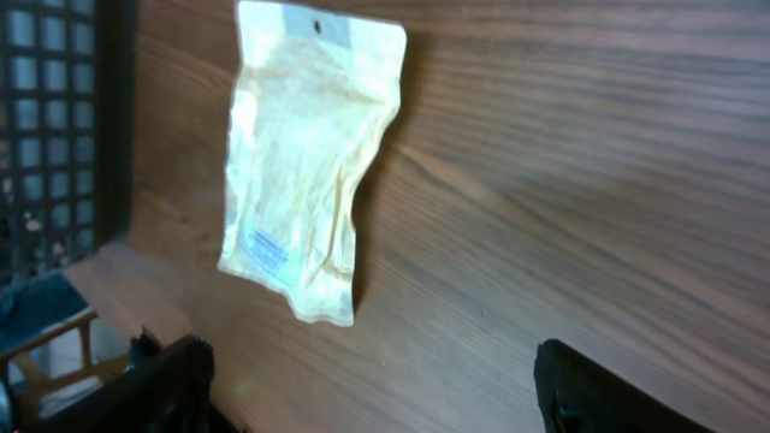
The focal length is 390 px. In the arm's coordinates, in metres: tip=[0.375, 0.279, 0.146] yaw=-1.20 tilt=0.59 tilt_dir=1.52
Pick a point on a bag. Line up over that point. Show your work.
Bag: at (317, 95)
Where the gripper would land: (524, 228)
Error right in the picture ≈ -0.131 m
Error up in the picture ≈ 0.079 m
Picture right, in the arm's axes = (cos(yaw), sin(yaw)) = (cos(-1.20), sin(-1.20)) = (0.362, -0.932)
Picture up, in the arm's axes = (-sin(yaw), cos(yaw)) = (0.932, 0.362)
Move = error right · picture right + error up · picture up = -0.131 · (0.362, -0.932) + 0.079 · (0.932, 0.362) = (0.026, 0.151) m
Target = tip + move = (0.375, 0.279) + (0.026, 0.151) = (0.401, 0.430) m
Distance to move = √(0.026² + 0.151²) = 0.153 m
Lined up to begin with (within 0.02 m)? 0.153 ≥ 0.02, so no
